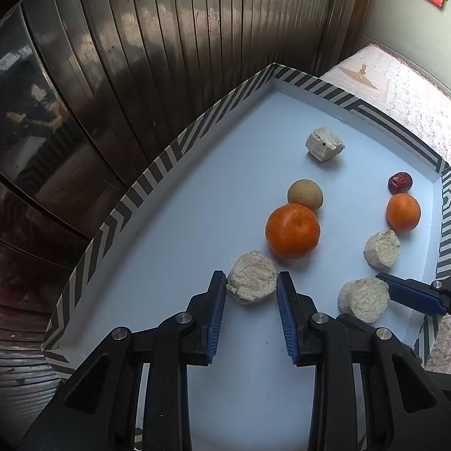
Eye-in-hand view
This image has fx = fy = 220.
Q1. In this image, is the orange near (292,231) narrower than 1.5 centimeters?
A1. no

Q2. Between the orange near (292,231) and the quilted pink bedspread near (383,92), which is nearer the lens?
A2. the orange

